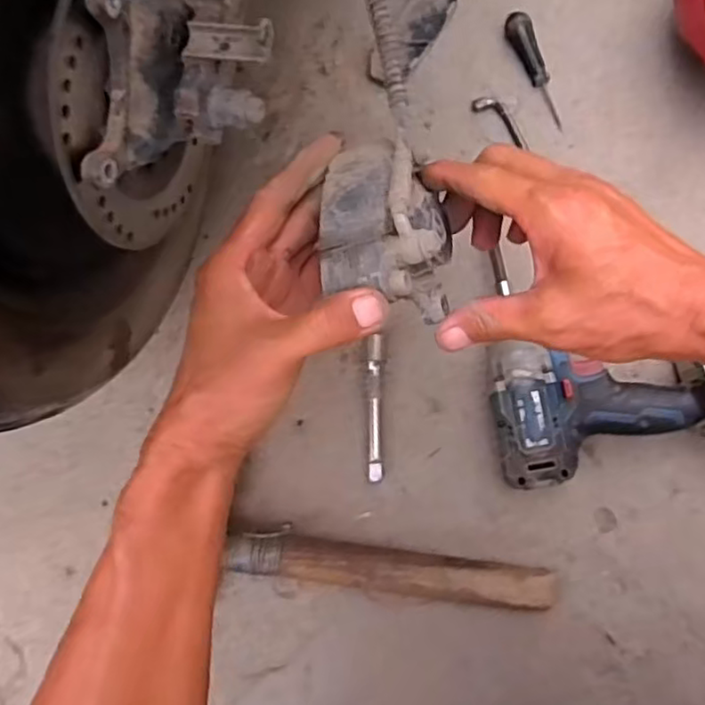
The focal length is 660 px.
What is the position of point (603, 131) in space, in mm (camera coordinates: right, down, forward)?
(243, -213, 591)

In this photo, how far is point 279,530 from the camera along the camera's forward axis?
0.570 meters

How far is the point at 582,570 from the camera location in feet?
1.810

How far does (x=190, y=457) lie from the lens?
0.349m

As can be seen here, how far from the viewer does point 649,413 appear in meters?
0.511

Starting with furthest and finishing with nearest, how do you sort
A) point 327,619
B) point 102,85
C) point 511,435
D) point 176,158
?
1. point 327,619
2. point 511,435
3. point 176,158
4. point 102,85

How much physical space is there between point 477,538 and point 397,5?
518 mm

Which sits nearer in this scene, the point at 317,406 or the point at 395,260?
the point at 395,260

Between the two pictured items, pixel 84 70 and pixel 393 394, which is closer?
pixel 84 70

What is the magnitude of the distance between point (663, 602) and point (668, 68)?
0.489 meters

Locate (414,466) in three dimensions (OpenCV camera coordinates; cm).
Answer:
(5.7, 9.7, 58.9)

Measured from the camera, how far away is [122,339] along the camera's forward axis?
0.481 metres

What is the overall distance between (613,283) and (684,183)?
0.377m

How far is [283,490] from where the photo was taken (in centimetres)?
59.3

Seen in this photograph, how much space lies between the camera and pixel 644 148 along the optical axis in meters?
0.583

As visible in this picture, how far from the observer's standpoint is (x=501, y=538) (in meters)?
0.568

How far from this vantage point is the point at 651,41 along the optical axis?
59.6 cm

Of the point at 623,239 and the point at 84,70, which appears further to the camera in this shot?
the point at 84,70

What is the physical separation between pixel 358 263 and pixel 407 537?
0.327m

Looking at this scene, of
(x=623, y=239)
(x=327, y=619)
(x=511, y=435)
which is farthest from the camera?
(x=327, y=619)

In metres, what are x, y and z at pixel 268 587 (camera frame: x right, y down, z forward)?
(-0.064, 0.189, 0.590)

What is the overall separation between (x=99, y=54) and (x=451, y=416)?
390mm

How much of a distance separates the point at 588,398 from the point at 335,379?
0.222 m
